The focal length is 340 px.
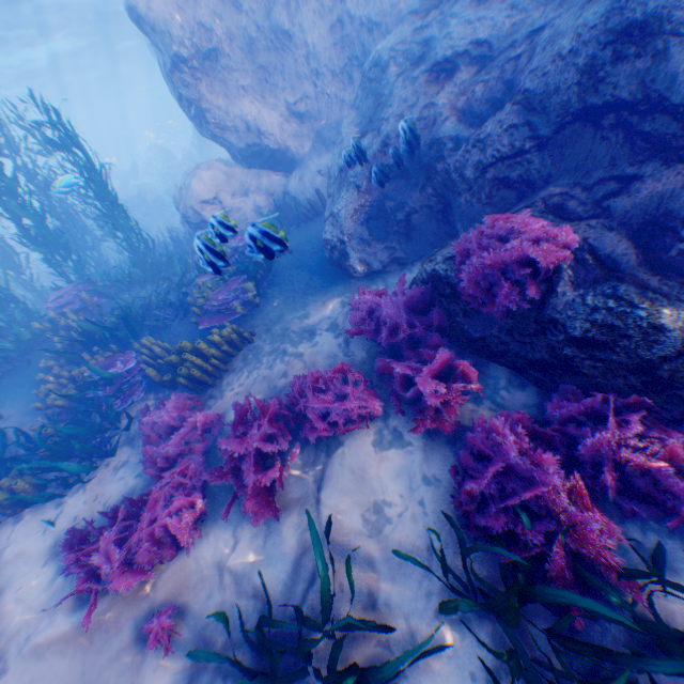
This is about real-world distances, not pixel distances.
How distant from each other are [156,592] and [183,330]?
5660mm

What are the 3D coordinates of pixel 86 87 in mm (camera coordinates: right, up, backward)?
(-30101, 29976, -40219)

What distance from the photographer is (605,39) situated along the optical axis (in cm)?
432

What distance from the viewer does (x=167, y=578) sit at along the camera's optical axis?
4.02 metres

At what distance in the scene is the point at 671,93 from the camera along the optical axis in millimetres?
3918

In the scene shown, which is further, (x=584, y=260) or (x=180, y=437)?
(x=180, y=437)

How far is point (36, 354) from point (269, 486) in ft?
26.4

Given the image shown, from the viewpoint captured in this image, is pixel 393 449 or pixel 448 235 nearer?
pixel 393 449

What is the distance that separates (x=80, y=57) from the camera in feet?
99.2

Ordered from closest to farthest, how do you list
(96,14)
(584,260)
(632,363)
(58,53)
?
(632,363) → (584,260) → (96,14) → (58,53)

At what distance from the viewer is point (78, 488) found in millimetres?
5848

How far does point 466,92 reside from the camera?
636cm

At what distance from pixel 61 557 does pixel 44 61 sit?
1615 inches

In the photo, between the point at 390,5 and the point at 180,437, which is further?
the point at 390,5

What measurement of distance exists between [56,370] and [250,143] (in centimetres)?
814

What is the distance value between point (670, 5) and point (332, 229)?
18.0ft

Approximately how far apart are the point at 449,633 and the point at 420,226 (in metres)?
6.27

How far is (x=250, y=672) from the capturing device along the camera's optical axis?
10.2 ft

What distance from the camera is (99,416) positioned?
7.32 metres

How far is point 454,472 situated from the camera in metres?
3.79

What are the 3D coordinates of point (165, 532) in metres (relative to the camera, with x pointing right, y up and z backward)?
(-2.19, -2.36, -4.23)

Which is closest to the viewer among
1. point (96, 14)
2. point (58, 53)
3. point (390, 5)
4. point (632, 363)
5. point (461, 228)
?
point (632, 363)

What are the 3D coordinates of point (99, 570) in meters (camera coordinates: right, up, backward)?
(-2.84, -2.67, -4.01)
